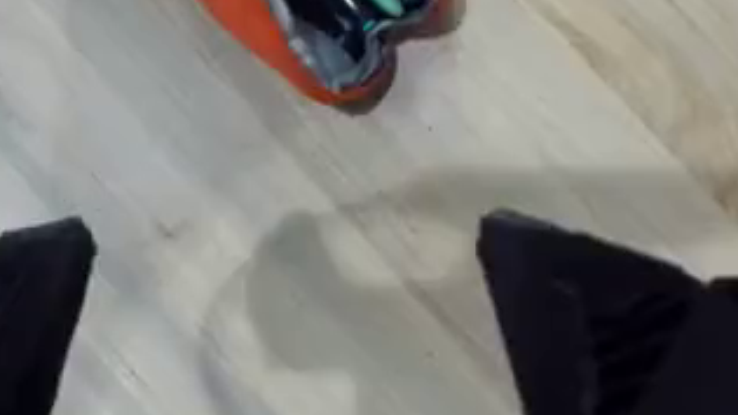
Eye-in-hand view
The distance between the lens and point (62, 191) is 0.436 metres.
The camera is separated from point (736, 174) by 0.419 metres.
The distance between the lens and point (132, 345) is 0.440 metres.
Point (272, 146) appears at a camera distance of 0.429 metres.
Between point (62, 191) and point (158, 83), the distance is 0.077 metres.
